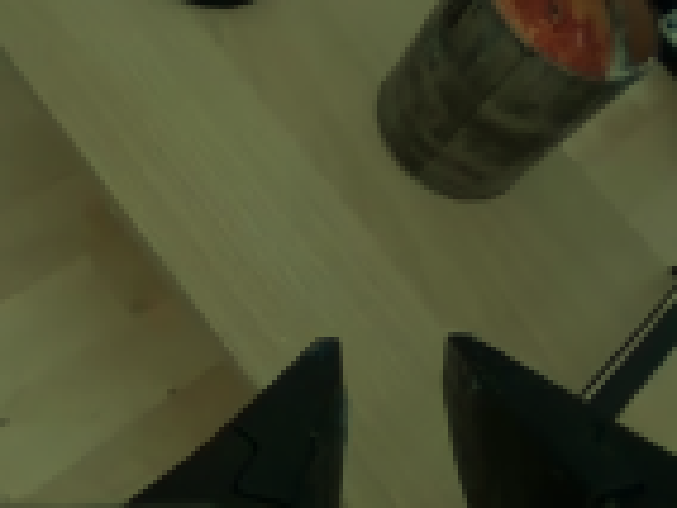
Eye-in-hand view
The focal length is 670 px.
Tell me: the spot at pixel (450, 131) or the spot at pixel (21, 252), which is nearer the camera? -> spot at pixel (450, 131)
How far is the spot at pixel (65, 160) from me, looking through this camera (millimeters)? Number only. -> 393
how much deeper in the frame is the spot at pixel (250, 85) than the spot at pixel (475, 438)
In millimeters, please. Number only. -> 190
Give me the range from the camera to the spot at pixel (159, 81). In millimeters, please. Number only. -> 266
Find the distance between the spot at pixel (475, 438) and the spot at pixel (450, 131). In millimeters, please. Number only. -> 193
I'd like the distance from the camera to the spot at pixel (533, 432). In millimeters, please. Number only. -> 72
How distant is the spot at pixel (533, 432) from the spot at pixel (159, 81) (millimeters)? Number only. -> 232
